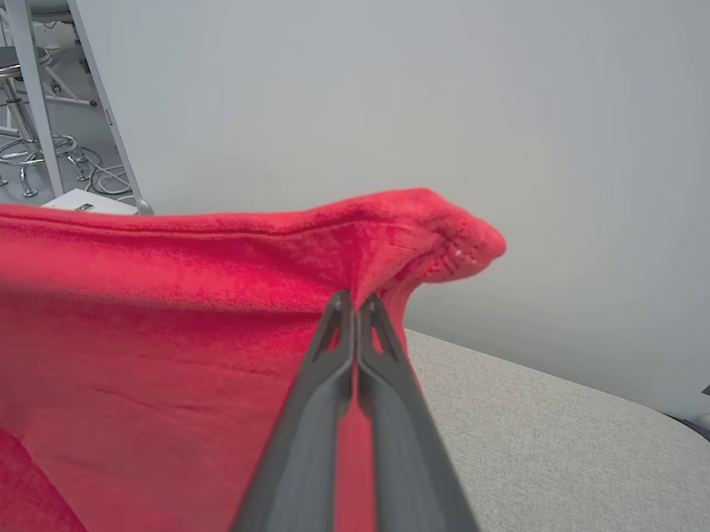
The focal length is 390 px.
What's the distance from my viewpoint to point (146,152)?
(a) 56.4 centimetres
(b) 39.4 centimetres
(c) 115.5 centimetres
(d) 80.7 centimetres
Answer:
(d) 80.7 centimetres
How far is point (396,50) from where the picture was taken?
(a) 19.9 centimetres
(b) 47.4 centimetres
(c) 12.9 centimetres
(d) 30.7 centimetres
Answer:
(b) 47.4 centimetres
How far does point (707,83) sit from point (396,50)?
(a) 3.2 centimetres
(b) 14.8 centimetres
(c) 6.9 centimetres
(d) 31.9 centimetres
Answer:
(d) 31.9 centimetres
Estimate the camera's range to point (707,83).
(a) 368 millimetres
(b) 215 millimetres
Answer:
(a) 368 millimetres
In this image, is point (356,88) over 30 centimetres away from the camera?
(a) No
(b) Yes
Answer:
(b) Yes
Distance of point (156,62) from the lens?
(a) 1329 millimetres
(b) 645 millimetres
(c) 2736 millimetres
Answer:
(b) 645 millimetres
